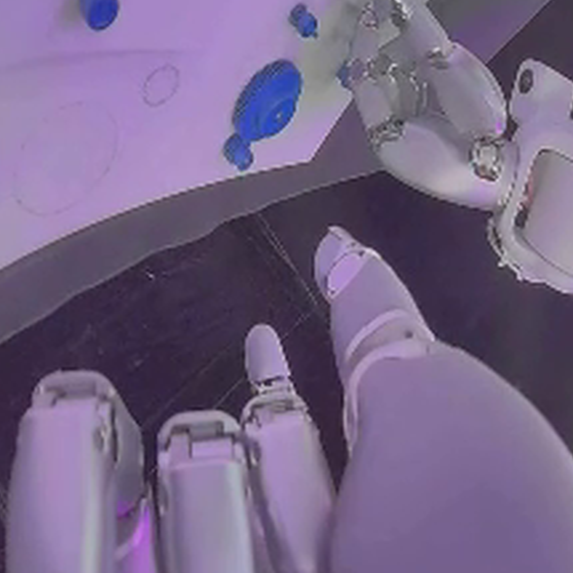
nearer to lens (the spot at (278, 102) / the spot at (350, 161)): The spot at (278, 102).
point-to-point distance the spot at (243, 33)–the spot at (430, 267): 886 mm.
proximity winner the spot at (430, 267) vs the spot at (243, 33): The spot at (243, 33).
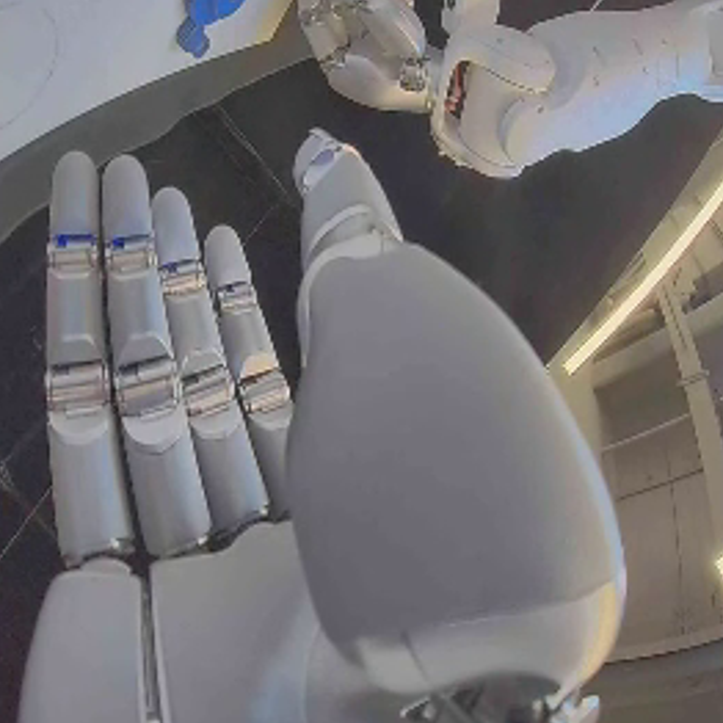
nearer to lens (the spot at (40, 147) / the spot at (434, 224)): The spot at (40, 147).
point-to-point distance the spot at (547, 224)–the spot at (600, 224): 204 mm.
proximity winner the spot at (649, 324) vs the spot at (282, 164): The spot at (282, 164).
